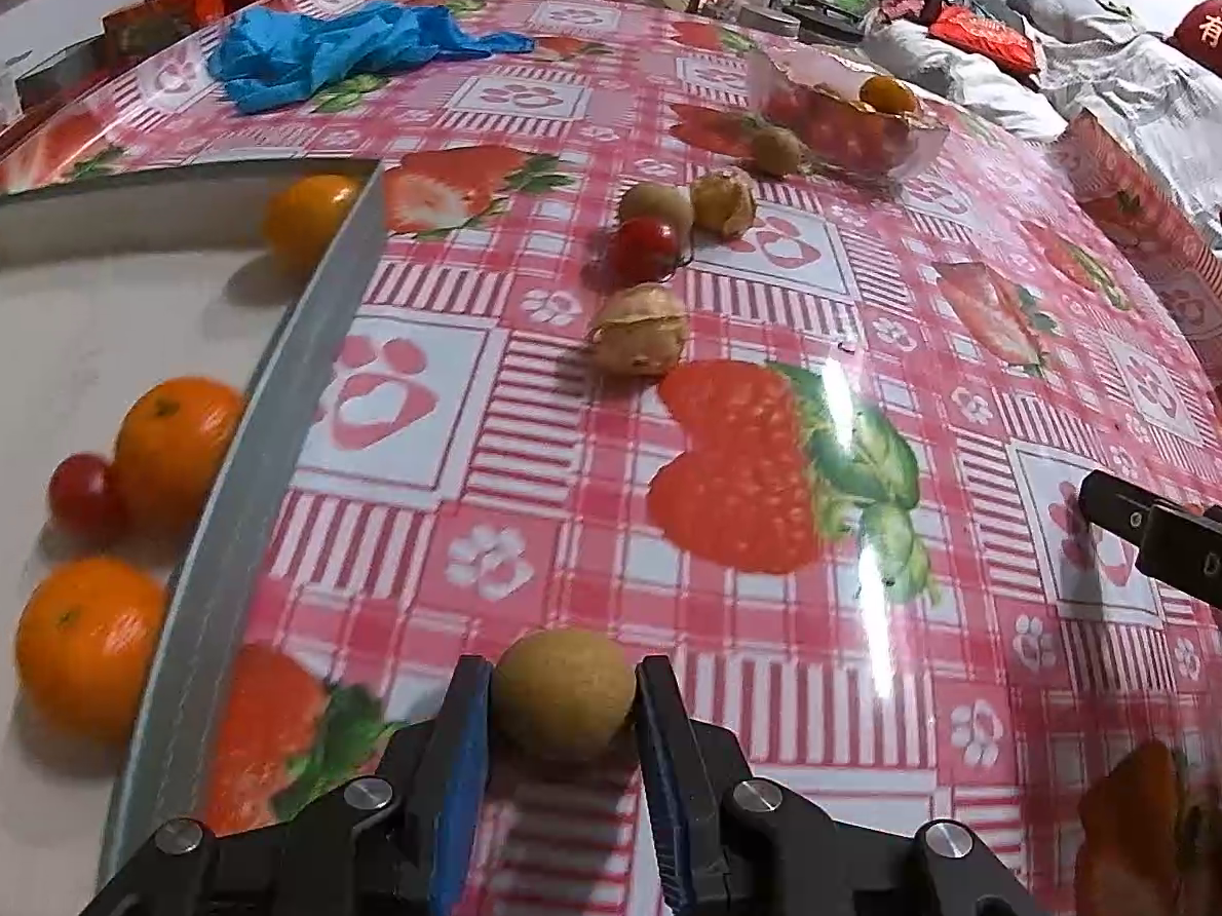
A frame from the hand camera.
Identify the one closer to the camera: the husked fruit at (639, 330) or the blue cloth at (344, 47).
the husked fruit
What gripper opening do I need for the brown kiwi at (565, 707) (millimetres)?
approx. 25 millimetres
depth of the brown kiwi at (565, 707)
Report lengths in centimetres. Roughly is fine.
approx. 10 centimetres
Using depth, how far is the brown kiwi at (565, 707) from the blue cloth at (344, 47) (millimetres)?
approx. 391 millimetres
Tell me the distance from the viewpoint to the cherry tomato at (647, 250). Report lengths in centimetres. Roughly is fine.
approx. 20 centimetres
